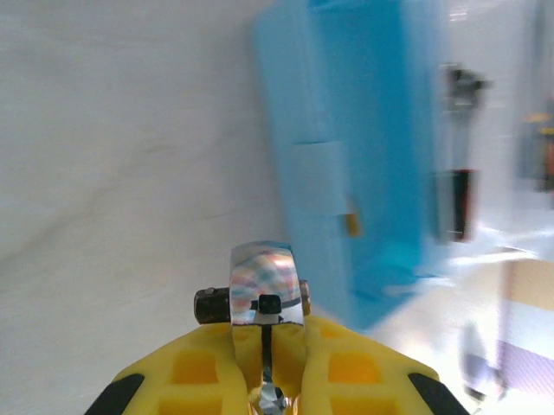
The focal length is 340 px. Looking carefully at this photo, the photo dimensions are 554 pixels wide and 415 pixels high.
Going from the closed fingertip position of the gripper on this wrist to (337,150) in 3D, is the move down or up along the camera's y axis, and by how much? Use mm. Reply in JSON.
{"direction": "up", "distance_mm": 72}

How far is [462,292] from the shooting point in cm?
50.7

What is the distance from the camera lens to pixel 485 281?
549 millimetres

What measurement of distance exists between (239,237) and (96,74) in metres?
0.151

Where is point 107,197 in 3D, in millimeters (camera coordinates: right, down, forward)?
(-106, -7, 218)

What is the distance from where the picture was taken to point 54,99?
0.645 ft

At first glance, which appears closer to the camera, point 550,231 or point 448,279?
point 448,279

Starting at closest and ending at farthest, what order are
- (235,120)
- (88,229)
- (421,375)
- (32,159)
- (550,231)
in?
(421,375) < (32,159) < (88,229) < (235,120) < (550,231)

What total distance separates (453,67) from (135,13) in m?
0.239

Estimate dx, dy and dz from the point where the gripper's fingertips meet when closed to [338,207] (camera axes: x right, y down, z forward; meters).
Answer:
(0.042, -0.036, 0.130)

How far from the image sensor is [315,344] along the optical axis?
0.241ft

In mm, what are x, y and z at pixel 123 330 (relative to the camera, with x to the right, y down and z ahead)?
(-103, 84, 233)

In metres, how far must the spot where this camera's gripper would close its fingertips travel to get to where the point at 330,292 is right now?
0.180

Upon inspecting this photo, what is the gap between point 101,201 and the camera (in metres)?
0.217

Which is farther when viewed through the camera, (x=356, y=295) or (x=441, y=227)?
(x=356, y=295)

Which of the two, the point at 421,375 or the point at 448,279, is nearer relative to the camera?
the point at 421,375

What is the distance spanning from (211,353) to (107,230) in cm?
17.8

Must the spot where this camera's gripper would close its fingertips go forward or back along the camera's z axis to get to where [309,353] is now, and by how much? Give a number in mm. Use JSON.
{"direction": "back", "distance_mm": 22}

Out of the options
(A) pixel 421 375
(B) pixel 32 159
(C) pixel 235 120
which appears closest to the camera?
(A) pixel 421 375

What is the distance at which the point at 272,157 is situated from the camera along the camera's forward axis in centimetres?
28.6

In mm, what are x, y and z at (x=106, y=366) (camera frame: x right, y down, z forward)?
(-113, 107, 229)

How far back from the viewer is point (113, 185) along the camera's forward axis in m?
0.220

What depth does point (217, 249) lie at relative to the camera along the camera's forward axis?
26.7 cm

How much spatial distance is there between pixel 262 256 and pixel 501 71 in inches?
14.20

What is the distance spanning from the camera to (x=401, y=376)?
0.061m

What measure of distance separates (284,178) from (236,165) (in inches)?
1.57

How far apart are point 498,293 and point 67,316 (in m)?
0.645
